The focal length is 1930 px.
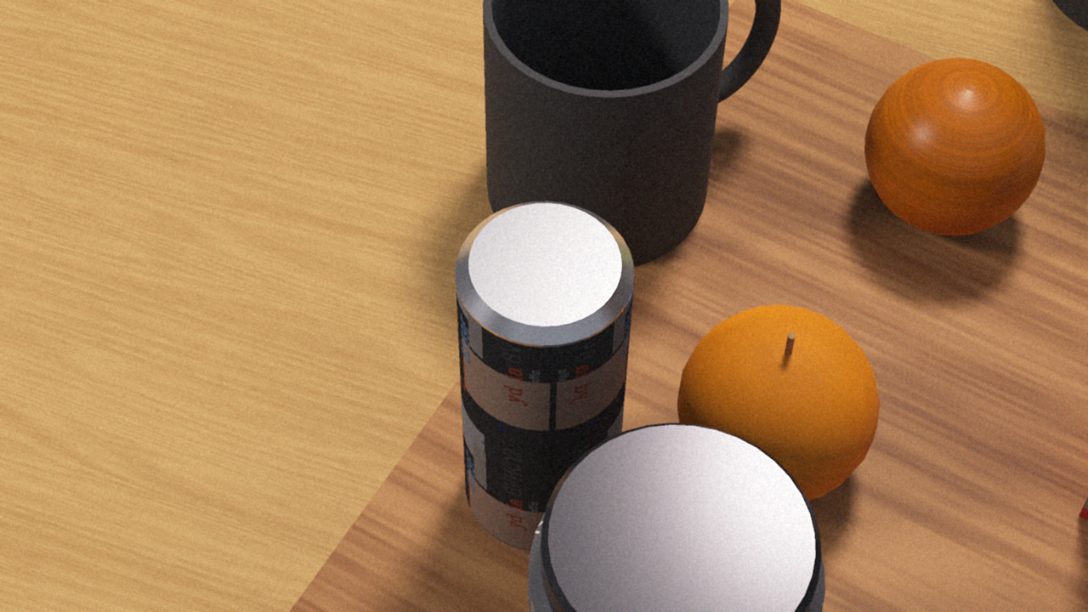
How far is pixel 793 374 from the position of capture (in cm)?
63.0

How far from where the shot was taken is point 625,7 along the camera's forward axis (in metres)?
0.732

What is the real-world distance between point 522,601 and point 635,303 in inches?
5.15

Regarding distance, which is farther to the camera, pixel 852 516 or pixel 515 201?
pixel 515 201

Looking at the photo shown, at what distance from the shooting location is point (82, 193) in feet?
2.467

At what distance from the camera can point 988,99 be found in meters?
0.696

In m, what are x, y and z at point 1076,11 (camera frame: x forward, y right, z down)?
(0.805, 0.223, -0.123)

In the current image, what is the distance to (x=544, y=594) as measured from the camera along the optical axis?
1.746 feet

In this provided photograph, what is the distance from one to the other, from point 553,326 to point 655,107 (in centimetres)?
13.4

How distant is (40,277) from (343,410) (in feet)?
0.433

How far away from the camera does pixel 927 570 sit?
0.659 m

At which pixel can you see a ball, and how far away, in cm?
[954,146], 69.3 cm

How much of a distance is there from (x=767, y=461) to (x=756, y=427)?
0.091 m

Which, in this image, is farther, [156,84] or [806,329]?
[156,84]

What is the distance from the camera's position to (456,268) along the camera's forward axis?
1.870ft

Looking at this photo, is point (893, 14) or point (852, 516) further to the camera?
point (893, 14)

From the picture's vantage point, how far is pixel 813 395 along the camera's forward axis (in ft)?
2.062

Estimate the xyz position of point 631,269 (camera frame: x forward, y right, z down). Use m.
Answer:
(0.570, 0.026, -0.011)
